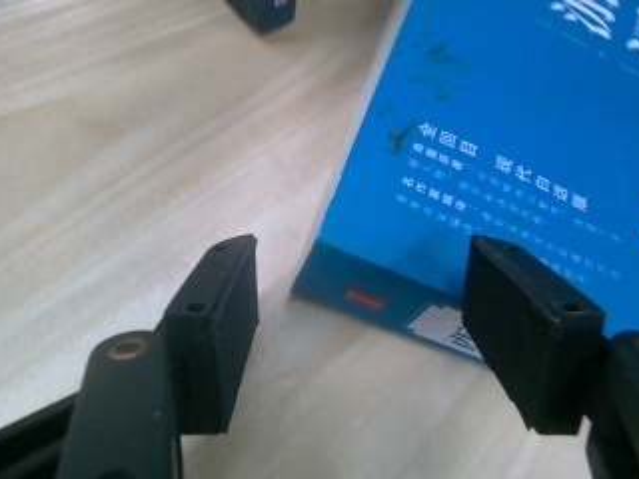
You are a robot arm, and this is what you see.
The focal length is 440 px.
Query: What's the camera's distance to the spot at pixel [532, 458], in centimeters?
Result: Roughly 13.0 cm.
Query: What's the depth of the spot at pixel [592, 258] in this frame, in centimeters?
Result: Roughly 12.0 cm.
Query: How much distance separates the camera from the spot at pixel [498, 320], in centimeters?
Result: Roughly 8.2 cm.
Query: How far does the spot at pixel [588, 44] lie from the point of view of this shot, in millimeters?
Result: Roughly 156 mm.
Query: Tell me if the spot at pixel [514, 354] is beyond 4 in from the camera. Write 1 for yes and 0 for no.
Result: 0
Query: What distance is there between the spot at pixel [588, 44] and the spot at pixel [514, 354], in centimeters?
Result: Roughly 13.6 cm.
